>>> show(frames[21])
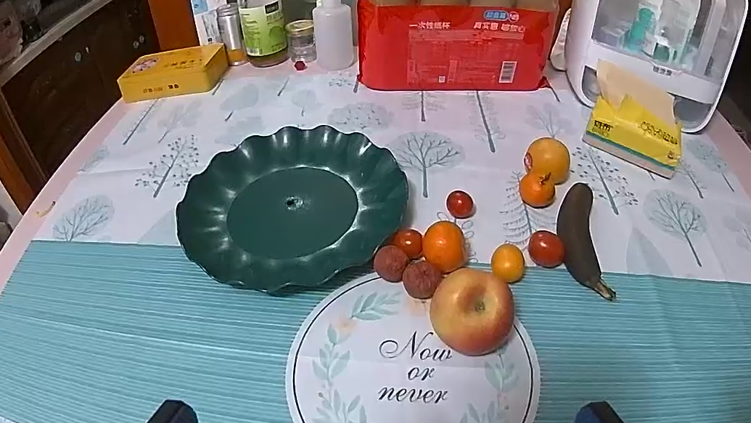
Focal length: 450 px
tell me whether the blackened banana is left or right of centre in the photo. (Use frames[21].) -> right
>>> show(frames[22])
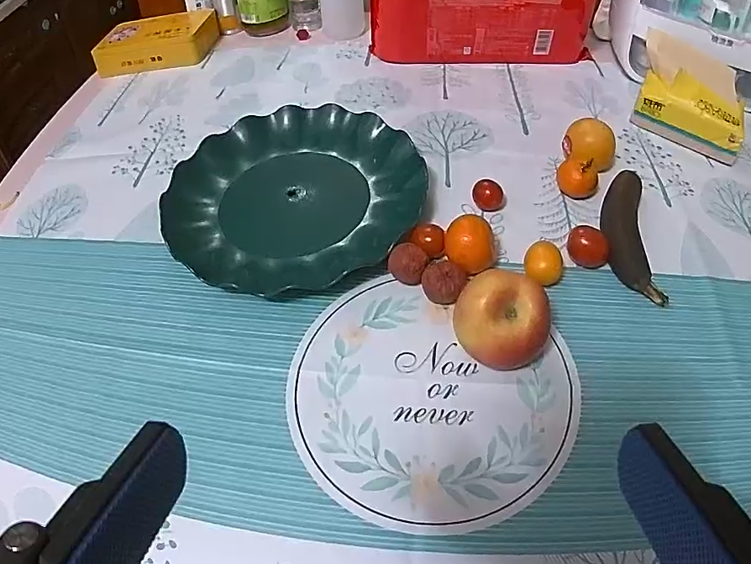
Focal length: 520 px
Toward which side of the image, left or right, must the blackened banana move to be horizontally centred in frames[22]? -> left
